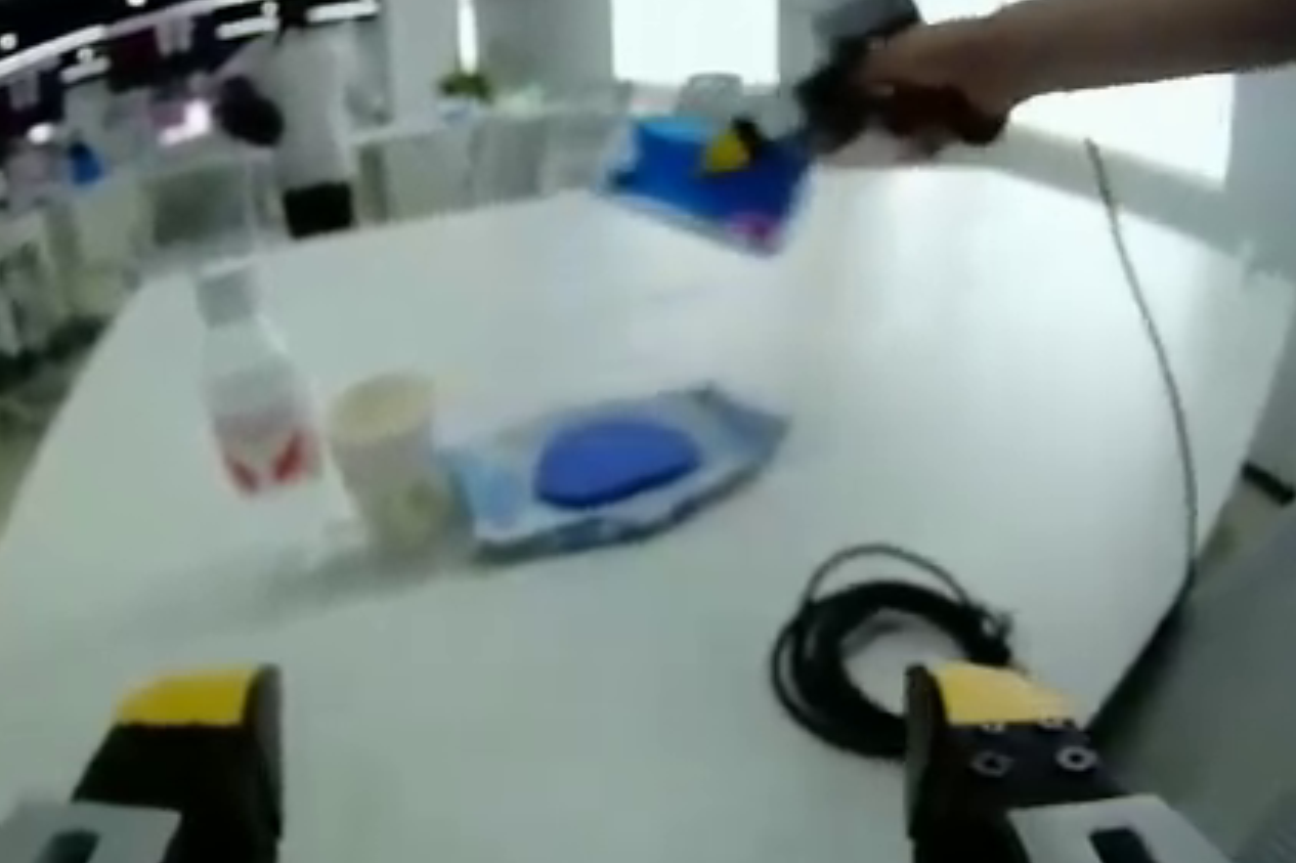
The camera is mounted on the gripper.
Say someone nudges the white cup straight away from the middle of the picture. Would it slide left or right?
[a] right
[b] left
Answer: b
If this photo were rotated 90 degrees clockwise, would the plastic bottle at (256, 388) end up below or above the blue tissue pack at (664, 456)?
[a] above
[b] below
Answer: a
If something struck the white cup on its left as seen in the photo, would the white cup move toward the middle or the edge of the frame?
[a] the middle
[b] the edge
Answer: a
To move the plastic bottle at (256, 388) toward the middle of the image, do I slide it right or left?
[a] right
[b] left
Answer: a
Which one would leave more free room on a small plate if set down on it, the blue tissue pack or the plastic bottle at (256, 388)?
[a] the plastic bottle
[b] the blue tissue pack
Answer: a
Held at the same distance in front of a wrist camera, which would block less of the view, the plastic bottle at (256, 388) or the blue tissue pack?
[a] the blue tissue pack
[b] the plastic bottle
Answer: b
